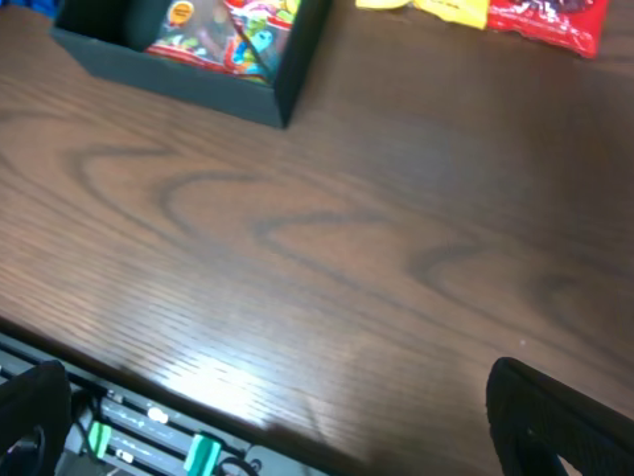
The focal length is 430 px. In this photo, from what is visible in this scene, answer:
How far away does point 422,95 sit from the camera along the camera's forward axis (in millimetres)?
390

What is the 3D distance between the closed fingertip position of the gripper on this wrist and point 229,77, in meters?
0.28

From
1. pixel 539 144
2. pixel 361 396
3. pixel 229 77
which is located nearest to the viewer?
pixel 229 77

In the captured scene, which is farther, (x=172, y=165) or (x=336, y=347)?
(x=172, y=165)

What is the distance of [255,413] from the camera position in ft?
1.16

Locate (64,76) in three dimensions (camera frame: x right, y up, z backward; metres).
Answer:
(-0.254, 0.163, -0.403)

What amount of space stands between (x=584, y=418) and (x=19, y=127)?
1.608ft

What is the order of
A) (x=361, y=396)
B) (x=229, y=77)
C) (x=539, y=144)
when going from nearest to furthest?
(x=229, y=77) → (x=361, y=396) → (x=539, y=144)

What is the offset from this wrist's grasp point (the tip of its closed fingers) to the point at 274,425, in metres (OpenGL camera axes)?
(-0.026, -0.120, -0.257)

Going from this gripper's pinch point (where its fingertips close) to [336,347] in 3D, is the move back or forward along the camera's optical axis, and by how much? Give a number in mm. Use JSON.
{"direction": "forward", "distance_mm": 265}

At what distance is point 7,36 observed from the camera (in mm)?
412

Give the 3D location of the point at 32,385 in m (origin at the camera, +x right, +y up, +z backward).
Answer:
(-0.057, -0.029, -0.079)

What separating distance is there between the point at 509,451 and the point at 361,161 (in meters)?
0.31

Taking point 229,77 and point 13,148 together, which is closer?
point 229,77

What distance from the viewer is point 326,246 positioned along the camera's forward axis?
37.2 centimetres

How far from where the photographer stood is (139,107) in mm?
396

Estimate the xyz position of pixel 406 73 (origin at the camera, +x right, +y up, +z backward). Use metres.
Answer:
(0.079, 0.148, -0.393)

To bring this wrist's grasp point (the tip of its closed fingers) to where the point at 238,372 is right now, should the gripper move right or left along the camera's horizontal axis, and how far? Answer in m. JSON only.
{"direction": "left", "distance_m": 0.057}

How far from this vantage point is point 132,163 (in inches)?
15.28

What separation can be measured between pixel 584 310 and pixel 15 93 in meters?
0.56

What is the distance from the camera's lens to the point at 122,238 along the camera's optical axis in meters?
0.38

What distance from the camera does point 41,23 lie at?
16.23 inches

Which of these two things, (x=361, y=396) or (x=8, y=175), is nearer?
(x=361, y=396)

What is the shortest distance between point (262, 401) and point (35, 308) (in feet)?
0.74

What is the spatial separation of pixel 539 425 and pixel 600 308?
13.24 inches

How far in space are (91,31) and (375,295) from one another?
1.132 feet

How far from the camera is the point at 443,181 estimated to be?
1.240ft
